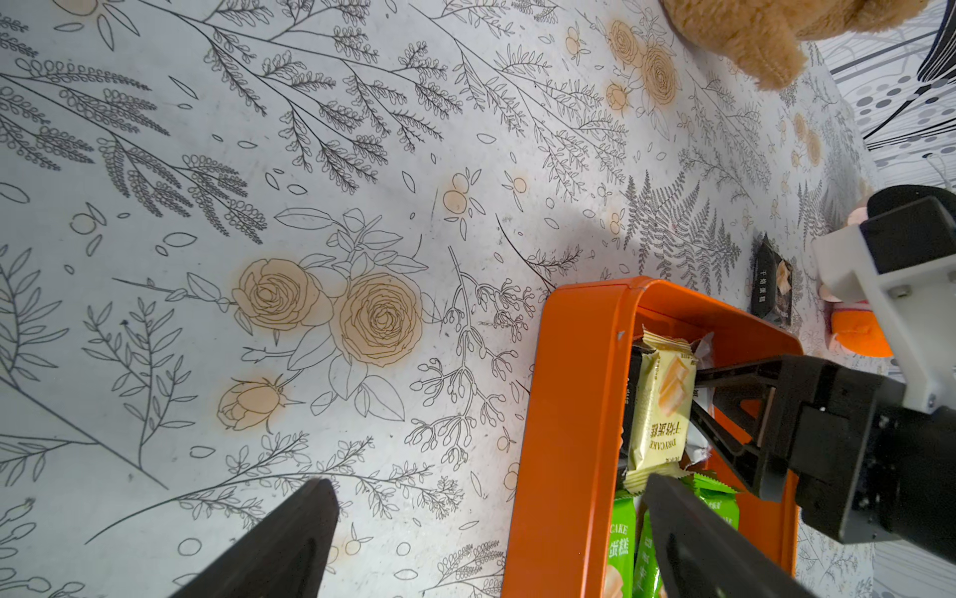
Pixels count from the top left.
Operator: Is the brown teddy at pixel 755,32 closer to the image's left edge than to its right edge?
A. yes
B. no
Robot: B. no
Operator: If the image is covered over from the top downward, is the green packet at pixel 712,491 hidden before the brown teddy at pixel 755,32?
A. yes
B. no
Robot: B. no
Operator: Gust hitting the brown teddy at pixel 755,32 on its centre-facing side: would it move right or left in the photo?
A. left
B. right
Robot: B. right
